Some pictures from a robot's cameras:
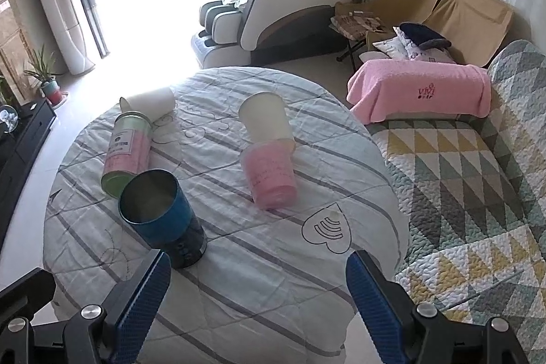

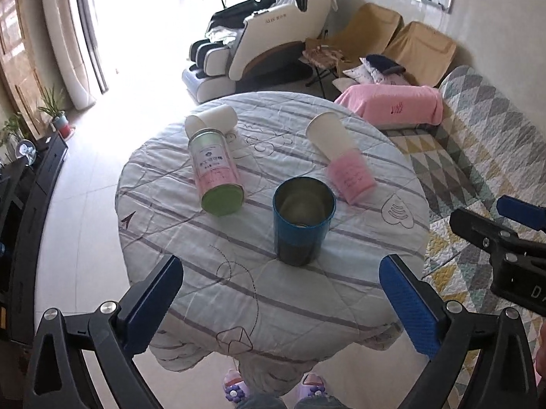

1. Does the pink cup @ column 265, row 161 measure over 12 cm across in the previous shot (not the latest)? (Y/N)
N
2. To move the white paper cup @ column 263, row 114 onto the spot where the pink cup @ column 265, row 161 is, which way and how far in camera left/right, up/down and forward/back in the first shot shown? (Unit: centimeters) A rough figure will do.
0 cm right, 7 cm down, 6 cm back
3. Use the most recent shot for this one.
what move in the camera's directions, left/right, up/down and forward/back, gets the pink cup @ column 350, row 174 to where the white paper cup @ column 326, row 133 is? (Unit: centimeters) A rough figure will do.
2 cm left, 8 cm up, 6 cm forward
